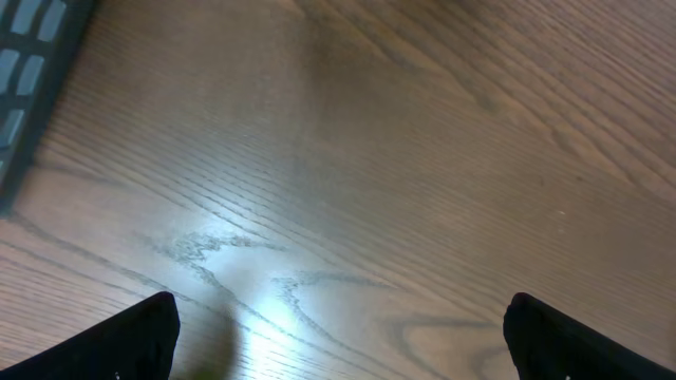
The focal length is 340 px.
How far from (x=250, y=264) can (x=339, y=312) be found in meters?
0.095

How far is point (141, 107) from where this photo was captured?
27.1 cm

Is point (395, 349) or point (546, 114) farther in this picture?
point (395, 349)

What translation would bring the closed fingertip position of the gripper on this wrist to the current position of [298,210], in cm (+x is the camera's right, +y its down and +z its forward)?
(-3.6, -1.6, 20.6)

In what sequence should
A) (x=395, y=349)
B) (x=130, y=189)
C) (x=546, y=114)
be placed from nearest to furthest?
(x=130, y=189) → (x=546, y=114) → (x=395, y=349)

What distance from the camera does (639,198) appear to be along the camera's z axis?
337mm

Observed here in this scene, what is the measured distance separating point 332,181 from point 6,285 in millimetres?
286

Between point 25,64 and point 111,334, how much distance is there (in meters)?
0.225

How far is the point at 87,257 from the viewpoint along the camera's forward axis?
28.7cm

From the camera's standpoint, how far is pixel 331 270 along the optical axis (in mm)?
315

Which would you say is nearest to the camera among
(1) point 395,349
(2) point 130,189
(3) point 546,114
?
(2) point 130,189

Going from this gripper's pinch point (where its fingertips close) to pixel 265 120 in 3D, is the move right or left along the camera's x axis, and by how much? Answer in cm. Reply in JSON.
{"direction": "left", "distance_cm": 6.1}

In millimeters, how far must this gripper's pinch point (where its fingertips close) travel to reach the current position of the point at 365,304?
242

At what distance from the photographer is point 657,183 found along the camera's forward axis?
1.103ft

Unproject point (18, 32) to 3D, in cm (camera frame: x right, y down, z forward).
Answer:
(-18.0, -8.8, 19.0)

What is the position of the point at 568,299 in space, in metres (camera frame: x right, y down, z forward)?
(0.234, 0.112, 0.349)

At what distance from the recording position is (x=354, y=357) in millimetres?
334

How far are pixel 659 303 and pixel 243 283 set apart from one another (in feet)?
1.421

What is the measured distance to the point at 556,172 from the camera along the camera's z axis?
322 millimetres

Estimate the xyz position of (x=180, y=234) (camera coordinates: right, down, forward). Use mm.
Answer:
(-138, 38, 293)

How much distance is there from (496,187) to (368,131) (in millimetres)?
133

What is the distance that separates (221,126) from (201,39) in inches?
2.68

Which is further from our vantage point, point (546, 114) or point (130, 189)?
point (546, 114)

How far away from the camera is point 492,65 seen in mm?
297

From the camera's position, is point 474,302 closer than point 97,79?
No

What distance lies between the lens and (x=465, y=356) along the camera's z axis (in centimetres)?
34.8

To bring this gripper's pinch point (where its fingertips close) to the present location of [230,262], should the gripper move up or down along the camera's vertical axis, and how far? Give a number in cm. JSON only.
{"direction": "down", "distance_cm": 3.0}
